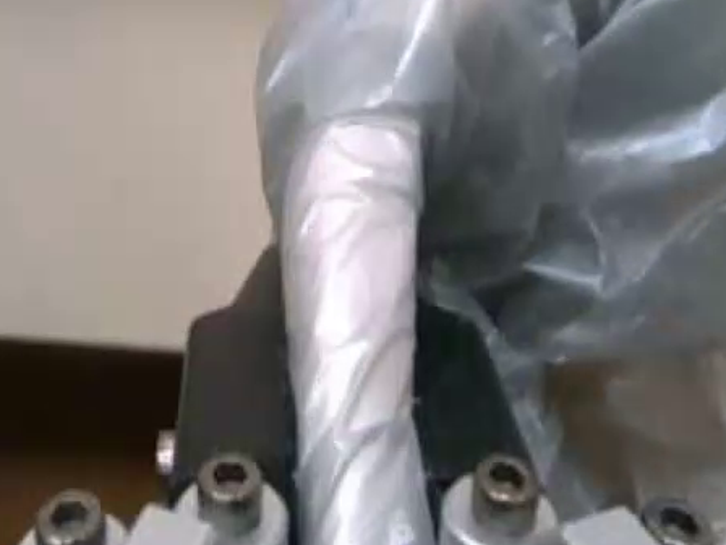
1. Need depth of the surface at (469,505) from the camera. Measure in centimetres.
Roughly 10.2 centimetres from the viewpoint.
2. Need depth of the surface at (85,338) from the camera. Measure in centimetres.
Roughly 27.0 centimetres from the viewpoint.
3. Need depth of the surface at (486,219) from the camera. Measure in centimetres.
Roughly 15.5 centimetres from the viewpoint.
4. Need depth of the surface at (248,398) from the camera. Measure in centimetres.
Roughly 11.1 centimetres from the viewpoint.
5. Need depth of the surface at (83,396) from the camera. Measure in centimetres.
Roughly 58.7 centimetres from the viewpoint.
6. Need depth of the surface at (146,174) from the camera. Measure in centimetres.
Roughly 25.0 centimetres from the viewpoint.
